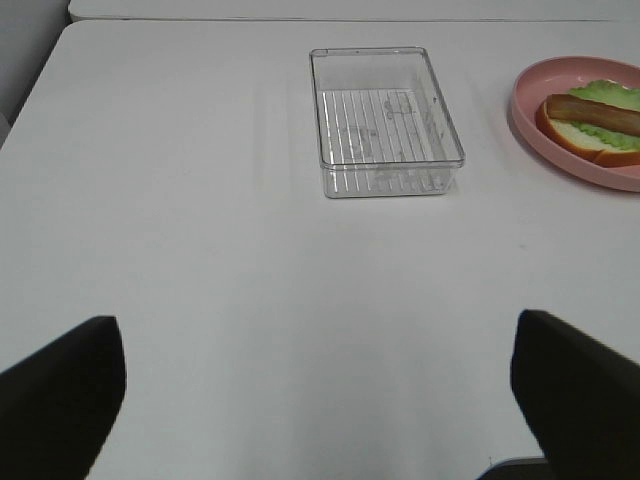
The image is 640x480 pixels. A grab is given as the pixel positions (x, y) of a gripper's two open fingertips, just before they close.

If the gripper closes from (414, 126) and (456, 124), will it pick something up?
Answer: Yes

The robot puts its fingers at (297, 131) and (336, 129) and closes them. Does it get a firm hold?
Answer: Yes

